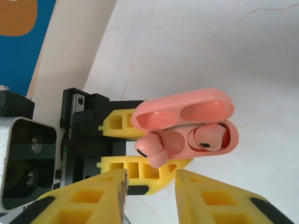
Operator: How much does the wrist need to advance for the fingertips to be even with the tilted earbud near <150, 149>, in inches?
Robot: Roughly 0.4 in ahead of the tips.
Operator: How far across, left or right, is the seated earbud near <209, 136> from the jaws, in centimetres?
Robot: Something like 2.7 cm to the right.
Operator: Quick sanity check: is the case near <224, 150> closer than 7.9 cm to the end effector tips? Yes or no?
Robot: Yes.
